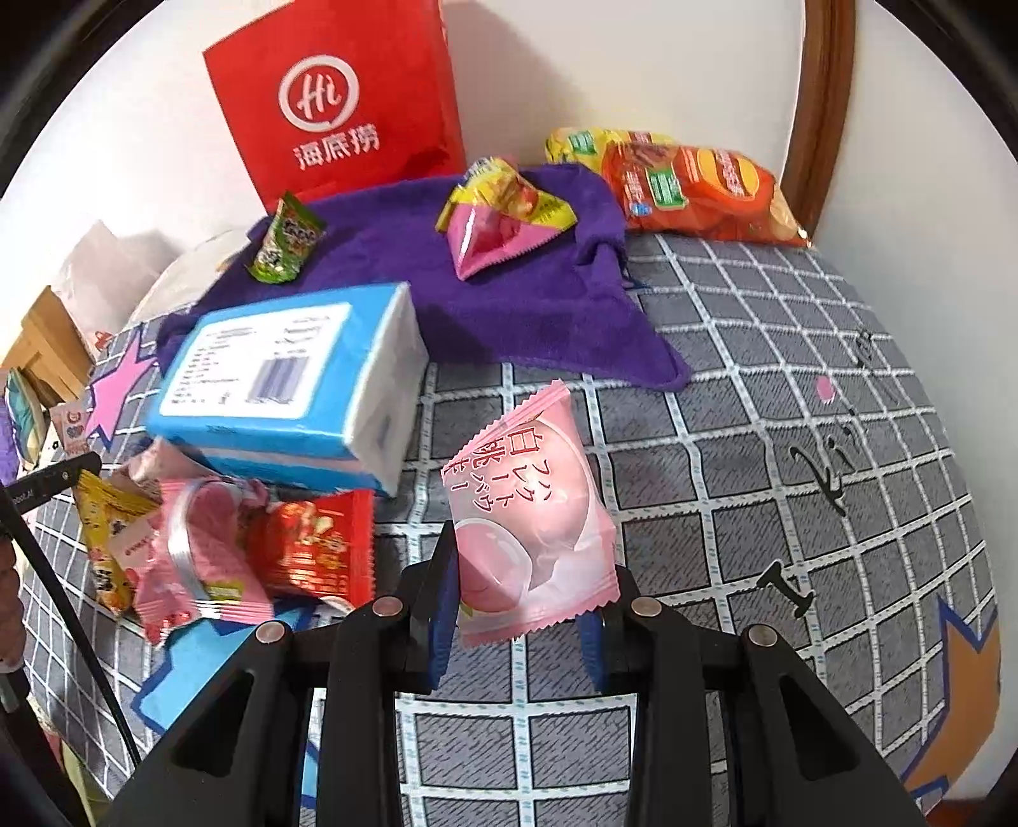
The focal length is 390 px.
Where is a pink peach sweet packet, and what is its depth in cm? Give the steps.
Location: (534, 509)
Opposite edges: (457, 535), (596, 488)
Apparent span = √((596 - 457)² + (535 - 488)²) = 147 px
Actual span ≈ 3.7 cm
Distance from the camera = focal length · actual span / apparent span = 390 · 3.7 / 147 = 9.8 cm
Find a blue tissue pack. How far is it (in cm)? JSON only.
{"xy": [286, 388], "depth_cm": 14.2}
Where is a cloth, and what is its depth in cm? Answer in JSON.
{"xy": [763, 445], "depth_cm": 17.2}
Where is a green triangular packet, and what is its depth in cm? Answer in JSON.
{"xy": [286, 238], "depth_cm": 26.6}
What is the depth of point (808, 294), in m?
0.24
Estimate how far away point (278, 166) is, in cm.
28.3
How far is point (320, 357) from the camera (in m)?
0.15
